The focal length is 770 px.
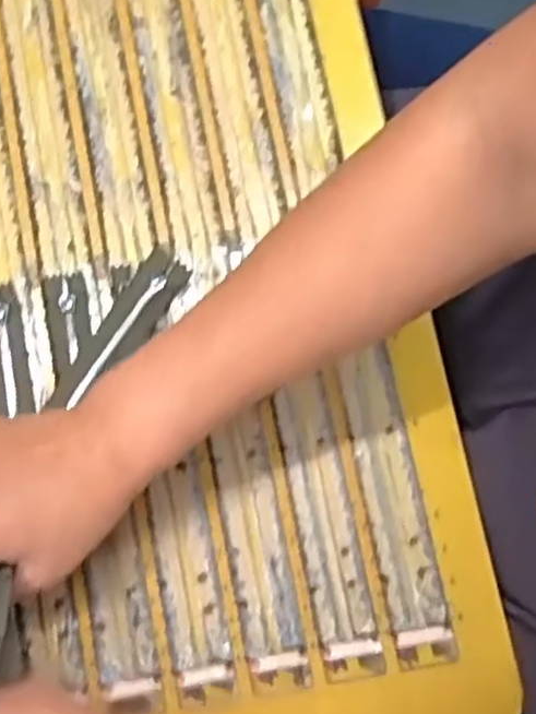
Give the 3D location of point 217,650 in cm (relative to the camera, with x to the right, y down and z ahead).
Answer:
(-2.9, 16.3, 41.8)

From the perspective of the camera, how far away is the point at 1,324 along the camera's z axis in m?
0.452

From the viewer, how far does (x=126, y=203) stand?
481mm

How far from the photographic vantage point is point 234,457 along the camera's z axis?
0.450 meters

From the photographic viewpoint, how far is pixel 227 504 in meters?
0.443

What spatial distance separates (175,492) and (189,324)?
12.7 cm

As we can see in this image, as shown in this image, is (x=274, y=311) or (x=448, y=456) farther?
(x=448, y=456)

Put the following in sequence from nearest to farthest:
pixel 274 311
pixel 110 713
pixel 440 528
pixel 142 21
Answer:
pixel 274 311
pixel 110 713
pixel 440 528
pixel 142 21

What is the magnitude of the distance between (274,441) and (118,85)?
0.250 metres

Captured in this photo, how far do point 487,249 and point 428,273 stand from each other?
27mm

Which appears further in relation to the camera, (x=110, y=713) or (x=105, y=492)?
(x=110, y=713)

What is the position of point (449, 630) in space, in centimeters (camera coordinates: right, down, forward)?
(9.9, 15.3, 43.8)

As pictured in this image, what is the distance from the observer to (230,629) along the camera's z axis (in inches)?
16.63

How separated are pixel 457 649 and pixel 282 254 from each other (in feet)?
0.806

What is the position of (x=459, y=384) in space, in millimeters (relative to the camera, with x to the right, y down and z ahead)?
(109, 18, 473)

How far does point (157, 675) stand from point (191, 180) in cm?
29.5

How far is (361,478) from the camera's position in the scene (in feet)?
1.502

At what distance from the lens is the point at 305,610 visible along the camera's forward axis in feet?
1.415

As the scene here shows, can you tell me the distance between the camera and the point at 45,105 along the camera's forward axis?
49.3 centimetres

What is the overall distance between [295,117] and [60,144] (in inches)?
5.89

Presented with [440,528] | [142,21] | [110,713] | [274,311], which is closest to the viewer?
[274,311]

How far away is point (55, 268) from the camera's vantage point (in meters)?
0.464
